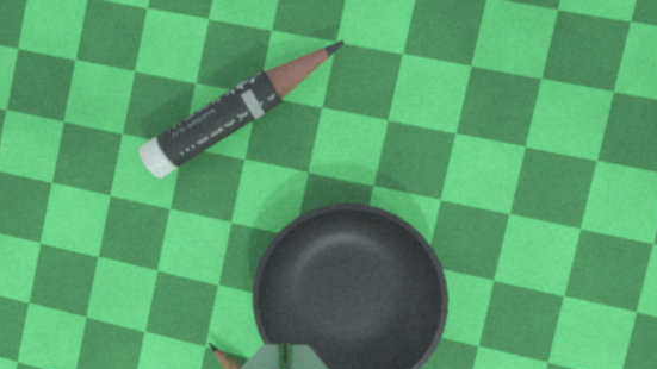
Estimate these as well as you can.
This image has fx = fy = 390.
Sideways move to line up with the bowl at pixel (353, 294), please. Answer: Right 1.3 in.
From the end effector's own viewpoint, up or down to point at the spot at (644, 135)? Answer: Up.
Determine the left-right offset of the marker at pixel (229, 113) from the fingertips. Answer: Left 1.1 in.
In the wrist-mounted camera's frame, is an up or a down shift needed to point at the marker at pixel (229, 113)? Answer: Up.
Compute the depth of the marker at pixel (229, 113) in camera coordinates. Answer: 7.4 in.
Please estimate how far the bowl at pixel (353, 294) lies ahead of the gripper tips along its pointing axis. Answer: 3.7 in.
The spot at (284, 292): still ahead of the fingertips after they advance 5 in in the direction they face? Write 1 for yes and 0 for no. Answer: 0
